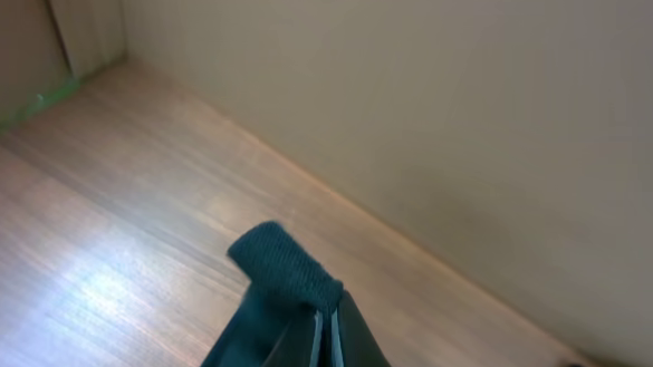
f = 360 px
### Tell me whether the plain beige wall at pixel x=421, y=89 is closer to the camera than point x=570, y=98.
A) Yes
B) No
B)

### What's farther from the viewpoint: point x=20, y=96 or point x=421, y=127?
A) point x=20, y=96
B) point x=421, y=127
A)

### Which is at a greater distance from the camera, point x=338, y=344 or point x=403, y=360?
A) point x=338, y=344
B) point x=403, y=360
B)

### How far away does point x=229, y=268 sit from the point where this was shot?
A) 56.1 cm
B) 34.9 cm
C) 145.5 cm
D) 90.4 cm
A)

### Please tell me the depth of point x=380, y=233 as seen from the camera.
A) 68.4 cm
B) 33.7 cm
A)

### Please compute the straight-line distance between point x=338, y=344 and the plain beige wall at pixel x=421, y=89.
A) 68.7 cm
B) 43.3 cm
B)

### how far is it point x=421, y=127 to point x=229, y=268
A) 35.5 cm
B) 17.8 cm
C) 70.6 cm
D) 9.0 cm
A)

